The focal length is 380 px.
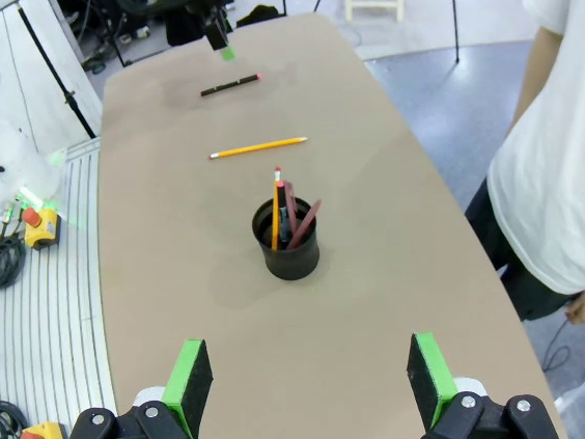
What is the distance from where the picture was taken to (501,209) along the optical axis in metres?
0.647

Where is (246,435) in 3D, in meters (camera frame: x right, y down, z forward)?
(-0.062, 0.281, 0.435)

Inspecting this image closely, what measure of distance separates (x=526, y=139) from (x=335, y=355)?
1.505 ft

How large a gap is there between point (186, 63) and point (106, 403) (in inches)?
30.54

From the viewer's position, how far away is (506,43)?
231.6 centimetres

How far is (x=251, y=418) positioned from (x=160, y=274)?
264 millimetres

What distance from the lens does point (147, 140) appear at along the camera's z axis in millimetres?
725

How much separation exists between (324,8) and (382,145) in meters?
2.501

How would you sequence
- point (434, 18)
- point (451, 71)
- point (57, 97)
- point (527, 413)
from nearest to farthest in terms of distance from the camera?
point (527, 413) → point (57, 97) → point (451, 71) → point (434, 18)

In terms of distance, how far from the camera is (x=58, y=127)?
166.2 centimetres

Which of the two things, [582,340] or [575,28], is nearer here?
[575,28]

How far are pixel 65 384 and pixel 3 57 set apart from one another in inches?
57.25

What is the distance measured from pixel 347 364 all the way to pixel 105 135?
2.241 feet

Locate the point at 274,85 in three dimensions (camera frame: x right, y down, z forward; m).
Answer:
(-0.039, -0.285, 0.767)

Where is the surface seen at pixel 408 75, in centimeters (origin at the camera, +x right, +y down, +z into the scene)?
(71.1, -90.4, 215.6)

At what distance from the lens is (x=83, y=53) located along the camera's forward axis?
9.265 feet

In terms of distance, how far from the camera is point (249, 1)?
9.458 ft

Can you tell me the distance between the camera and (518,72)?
6.995 ft

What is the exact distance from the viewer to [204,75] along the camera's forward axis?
81.4cm

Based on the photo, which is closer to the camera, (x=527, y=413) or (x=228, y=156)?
(x=527, y=413)

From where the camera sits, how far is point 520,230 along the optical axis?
60.8 centimetres

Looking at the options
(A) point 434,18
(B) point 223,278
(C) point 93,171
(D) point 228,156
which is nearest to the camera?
(B) point 223,278

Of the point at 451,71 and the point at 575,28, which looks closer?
the point at 575,28
